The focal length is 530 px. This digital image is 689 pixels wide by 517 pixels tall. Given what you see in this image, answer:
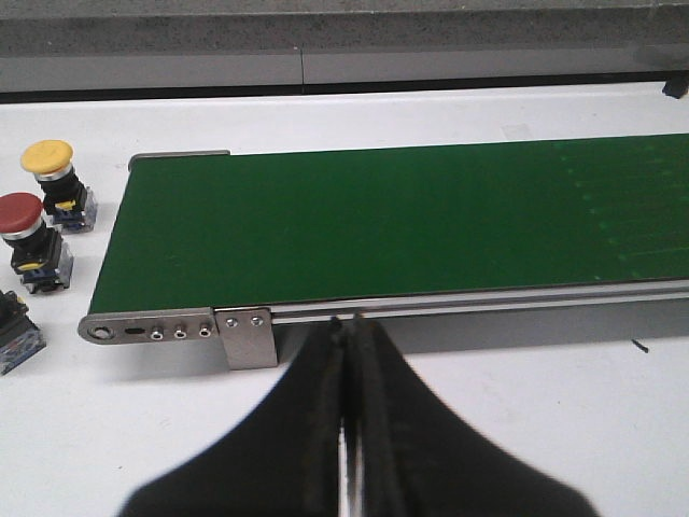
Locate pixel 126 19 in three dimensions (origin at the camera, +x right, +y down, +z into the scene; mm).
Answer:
(-217, -212, 527)

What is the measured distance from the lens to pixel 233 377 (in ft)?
1.206

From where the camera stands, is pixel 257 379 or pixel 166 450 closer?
pixel 166 450

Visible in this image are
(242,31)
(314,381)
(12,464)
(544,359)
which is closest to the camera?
(314,381)

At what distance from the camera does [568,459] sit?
331mm

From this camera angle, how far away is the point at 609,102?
60.5cm

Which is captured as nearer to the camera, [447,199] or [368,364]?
[368,364]

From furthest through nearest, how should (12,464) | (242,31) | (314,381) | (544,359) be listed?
(242,31), (544,359), (12,464), (314,381)

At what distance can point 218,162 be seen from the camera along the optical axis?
0.418 m

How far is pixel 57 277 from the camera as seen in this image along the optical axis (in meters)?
0.403

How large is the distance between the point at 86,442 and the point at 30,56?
41.8 cm

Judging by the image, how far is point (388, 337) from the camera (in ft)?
0.349

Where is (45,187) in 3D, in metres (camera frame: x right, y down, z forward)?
(-0.238, -0.037, 0.422)

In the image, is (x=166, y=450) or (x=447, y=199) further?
(x=447, y=199)

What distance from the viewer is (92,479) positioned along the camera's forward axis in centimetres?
32.0

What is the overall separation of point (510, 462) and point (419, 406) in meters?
0.017

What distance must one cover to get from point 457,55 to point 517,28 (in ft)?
0.220

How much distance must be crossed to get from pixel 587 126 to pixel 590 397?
32.6 cm

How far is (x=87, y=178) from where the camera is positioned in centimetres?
50.4

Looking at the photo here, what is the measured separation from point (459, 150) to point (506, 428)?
8.37 inches

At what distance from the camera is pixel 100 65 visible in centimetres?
56.9

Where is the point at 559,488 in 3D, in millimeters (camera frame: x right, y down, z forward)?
(24, 29, 61)

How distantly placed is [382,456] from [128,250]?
1.053 ft
